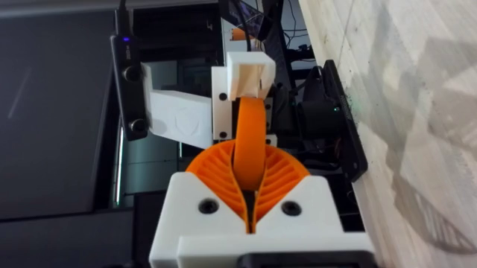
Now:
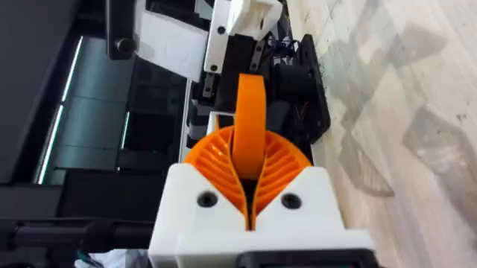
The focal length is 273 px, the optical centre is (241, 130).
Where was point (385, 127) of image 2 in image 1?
[428, 190]
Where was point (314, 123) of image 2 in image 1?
[350, 164]
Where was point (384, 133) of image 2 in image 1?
[429, 196]
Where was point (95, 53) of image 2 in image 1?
hidden
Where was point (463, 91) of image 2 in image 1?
out of view
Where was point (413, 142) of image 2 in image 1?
[464, 219]
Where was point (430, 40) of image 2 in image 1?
[466, 103]
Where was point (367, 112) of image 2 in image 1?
[405, 166]
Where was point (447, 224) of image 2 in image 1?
out of view
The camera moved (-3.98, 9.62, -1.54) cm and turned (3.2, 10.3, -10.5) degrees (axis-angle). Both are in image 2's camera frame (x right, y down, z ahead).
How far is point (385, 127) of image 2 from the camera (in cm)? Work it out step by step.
In image 1: (428, 190)
Lens distortion: small
Without the rotation = (428, 190) rotated by (-3.2, -10.3, 10.5) degrees = (352, 226)
Shift in y = 226 − 127 = 99 px
Pixels from centre = 226 − 130 = 96 px
Depth = (focal length × move down − pixels from centre × move ahead) ÷ shift = (273 × 9.62 − 96 × (-1.54)) ÷ 99 = (2626.26 − (-147.84)) ÷ 99 = 2774.1 ÷ 99 = 28.0 cm
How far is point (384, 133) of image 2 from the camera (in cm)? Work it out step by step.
In image 1: (429, 196)
Lens distortion: small
Without the rotation = (429, 196) rotated by (-3.2, -10.3, 10.5) degrees = (352, 232)
Shift in y = 232 − 133 = 99 px
Pixels from centre = 232 − 130 = 102 px
Depth = (focal length × move down − pixels from centre × move ahead) ÷ shift = (273 × 9.62 − 102 × (-1.54)) ÷ 99 = (2626.26 − (-157.08)) ÷ 99 = 2783.34 ÷ 99 = 28.1 cm
